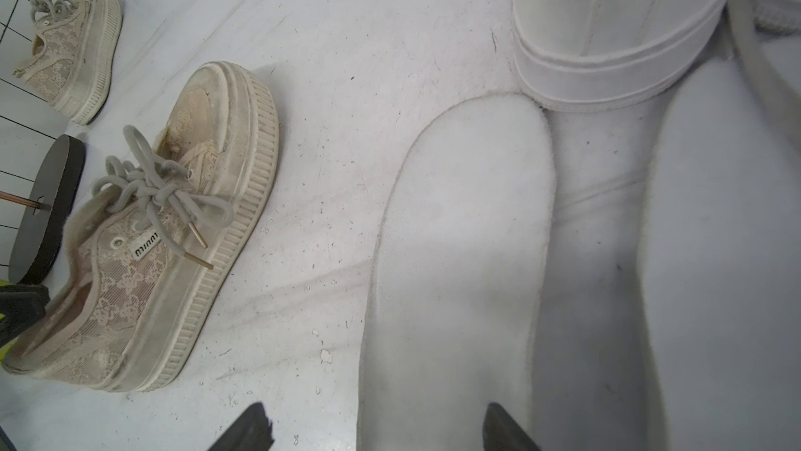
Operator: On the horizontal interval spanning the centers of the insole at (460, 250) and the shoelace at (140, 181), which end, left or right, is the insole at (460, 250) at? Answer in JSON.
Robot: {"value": "right"}
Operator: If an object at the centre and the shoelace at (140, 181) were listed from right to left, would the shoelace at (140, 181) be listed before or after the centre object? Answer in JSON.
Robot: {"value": "after"}
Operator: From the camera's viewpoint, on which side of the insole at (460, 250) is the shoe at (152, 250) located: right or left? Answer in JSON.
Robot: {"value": "left"}
